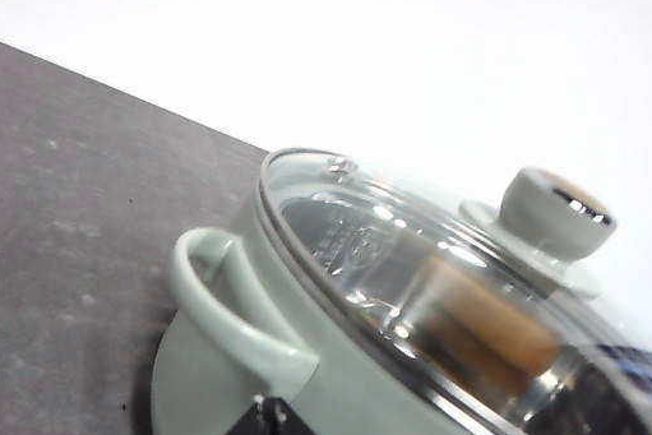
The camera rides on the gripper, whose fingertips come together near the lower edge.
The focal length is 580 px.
In this image, how far are the gripper's fingertips from the orange-yellow corn near (x=476, y=329)?
Answer: 218 millimetres
how far should the hand go to the side and up or down to be in front of the steamer near (x=388, y=426)
Answer: right by 37 millimetres, down by 28 millimetres
Compute the distance along the gripper's forward axis from the finger tips to the steamer near (x=388, y=426).
Answer: 40 millimetres
